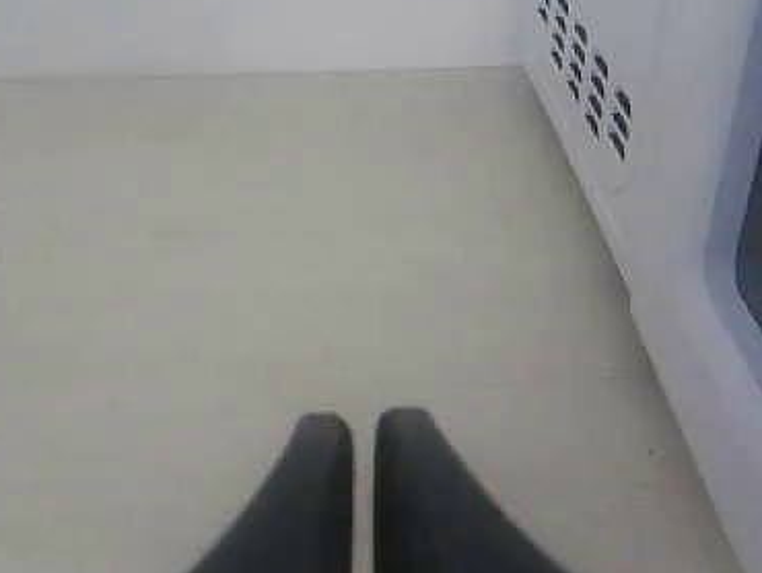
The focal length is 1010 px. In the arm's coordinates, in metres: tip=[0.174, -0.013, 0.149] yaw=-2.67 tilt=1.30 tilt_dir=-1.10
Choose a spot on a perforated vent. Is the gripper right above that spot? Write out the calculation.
Perforated vent: pixel (581, 64)
Spot straight below the gripper: below the image
Error right in the image ≈ 0.099 m
Error up in the image ≈ 0.348 m
Image right, in the arm's axes = (cos(yaw), sin(yaw)) = (cos(-2.67), sin(-2.67)) = (-0.891, -0.454)
Image up, in the arm's axes = (-sin(yaw), cos(yaw)) = (0.454, -0.891)
Move = error right * image right + error up * image up = 0.099 * (-0.891, -0.454) + 0.348 * (0.454, -0.891) = (0.070, -0.355) m
Target = tip + move = (0.174, -0.013) + (0.070, -0.355) = (0.244, -0.368) m
Length of the move = sqrt(0.070^2 + (-0.355)^2) = 0.362 m
Lined up (within 0.02 m)? 0.362 >= 0.02, so no
